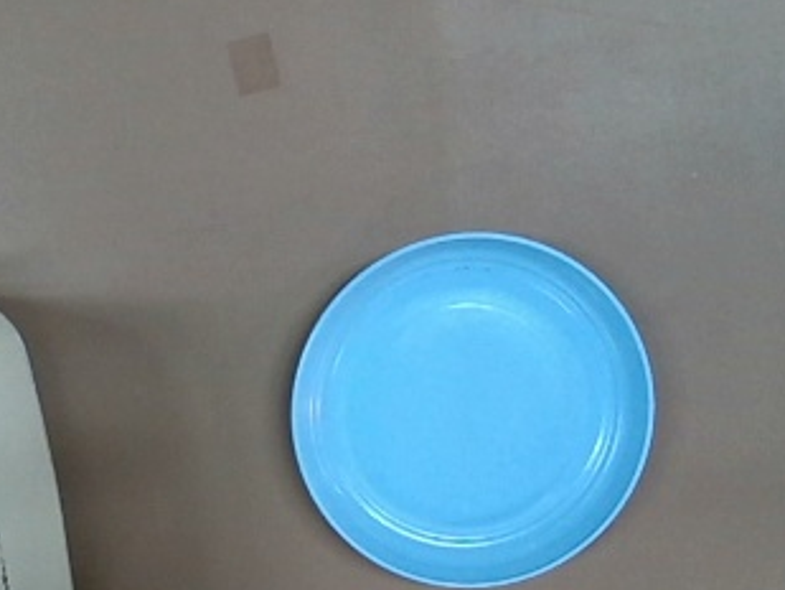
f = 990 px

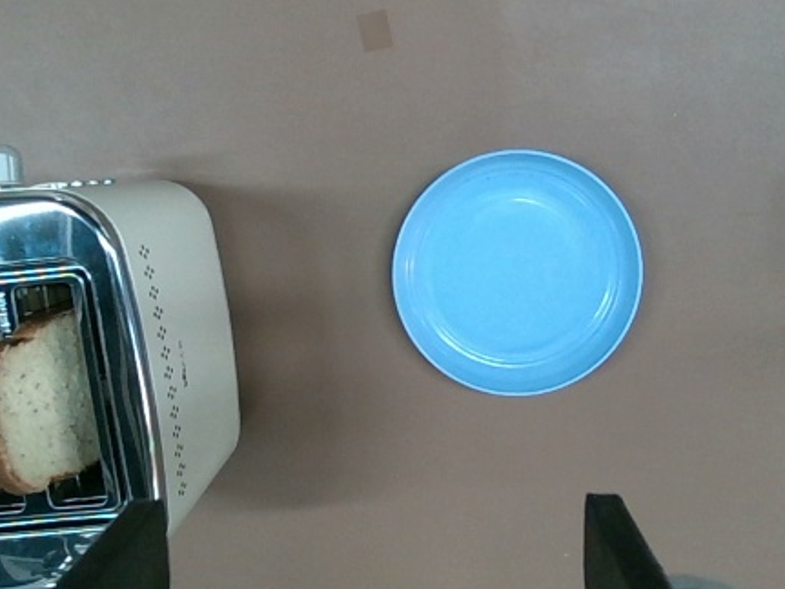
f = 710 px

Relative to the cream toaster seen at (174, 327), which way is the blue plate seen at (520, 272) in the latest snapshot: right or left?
right
